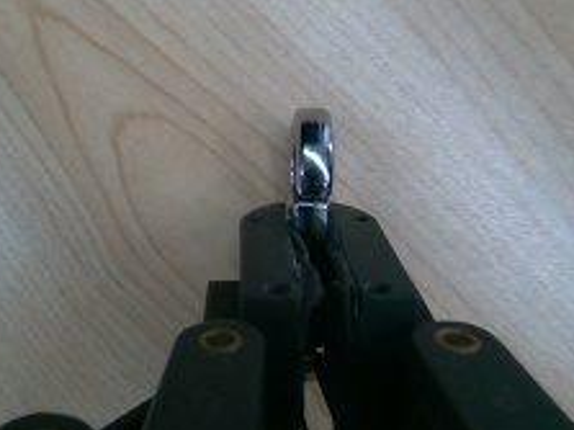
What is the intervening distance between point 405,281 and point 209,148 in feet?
0.168

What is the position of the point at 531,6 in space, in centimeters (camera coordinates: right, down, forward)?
(4.9, -4.2, 11.6)

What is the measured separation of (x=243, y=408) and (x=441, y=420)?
0.023 meters

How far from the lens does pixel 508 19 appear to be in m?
0.116

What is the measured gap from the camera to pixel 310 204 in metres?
0.091

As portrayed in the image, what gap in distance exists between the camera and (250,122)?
0.113 meters

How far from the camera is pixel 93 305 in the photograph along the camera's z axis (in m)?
0.112

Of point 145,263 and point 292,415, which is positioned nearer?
point 292,415

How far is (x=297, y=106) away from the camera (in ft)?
0.373

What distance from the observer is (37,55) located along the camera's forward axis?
0.365ft

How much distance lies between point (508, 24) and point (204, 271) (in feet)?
0.261

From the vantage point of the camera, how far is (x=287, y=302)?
3.09 inches

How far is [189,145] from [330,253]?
0.133 ft

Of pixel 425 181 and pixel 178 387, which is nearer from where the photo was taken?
pixel 178 387

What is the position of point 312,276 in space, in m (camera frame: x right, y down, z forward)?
(0.004, 0.010, 0.091)

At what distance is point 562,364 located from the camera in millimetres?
117

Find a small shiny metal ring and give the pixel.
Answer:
[310, 155]
